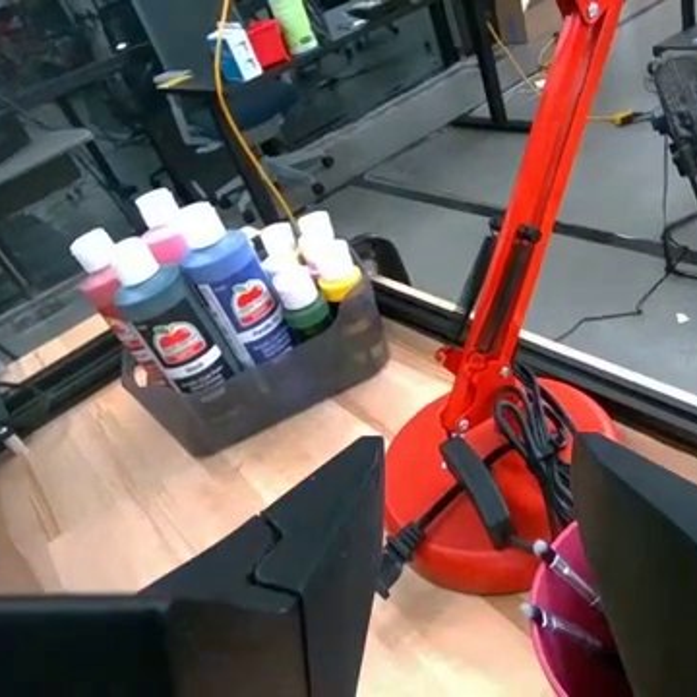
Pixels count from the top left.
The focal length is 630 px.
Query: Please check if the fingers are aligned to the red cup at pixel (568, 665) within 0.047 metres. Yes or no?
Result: no
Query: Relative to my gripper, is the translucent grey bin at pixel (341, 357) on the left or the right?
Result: left
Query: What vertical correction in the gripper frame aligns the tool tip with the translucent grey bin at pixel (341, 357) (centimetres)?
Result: down by 12.1 centimetres
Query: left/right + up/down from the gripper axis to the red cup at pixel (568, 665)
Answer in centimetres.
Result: right by 2.9 centimetres and down by 9.1 centimetres
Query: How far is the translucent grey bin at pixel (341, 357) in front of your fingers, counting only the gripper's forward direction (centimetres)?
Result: 35.6 centimetres
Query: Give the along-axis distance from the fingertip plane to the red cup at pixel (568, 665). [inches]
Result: 1.5 inches
